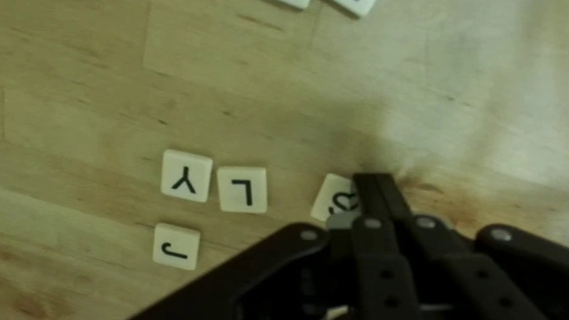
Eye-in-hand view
1. Tell me how much more distant the surface at (x=124, y=259) is than the surface at (x=92, y=70). (Unit: centimetres)
3.6
2. I need to know if the surface at (x=35, y=232) is closer than 10 centimetres to the camera.
No.
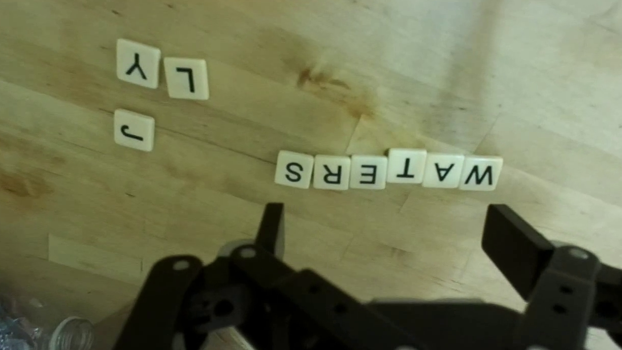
3. I need to know if the surface at (x=71, y=269) is closer than 40 centimetres to the camera.
Yes.
